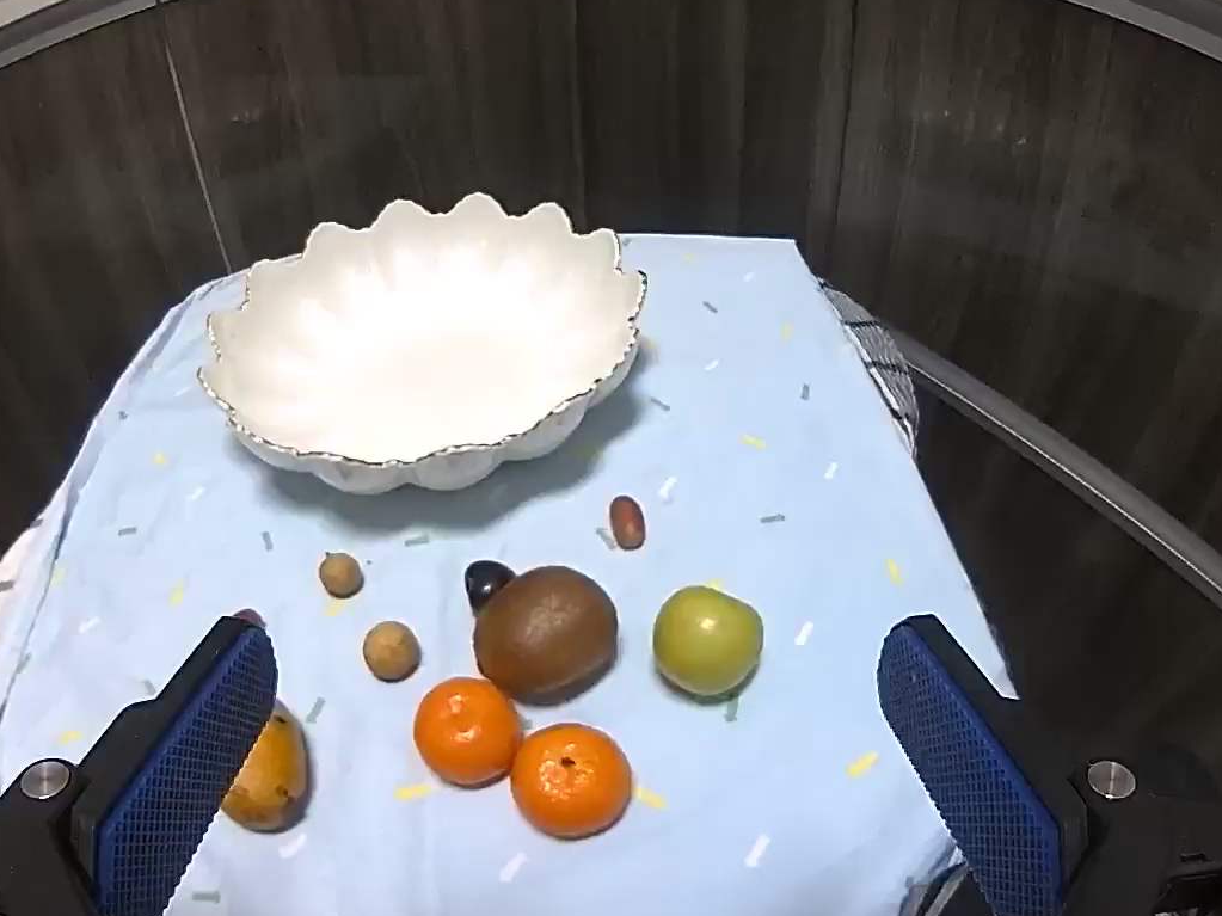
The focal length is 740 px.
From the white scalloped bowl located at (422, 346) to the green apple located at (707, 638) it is 31 cm.
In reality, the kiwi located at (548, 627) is 6 cm wide.
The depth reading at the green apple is 29 cm.
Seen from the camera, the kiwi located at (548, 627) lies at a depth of 29 cm.
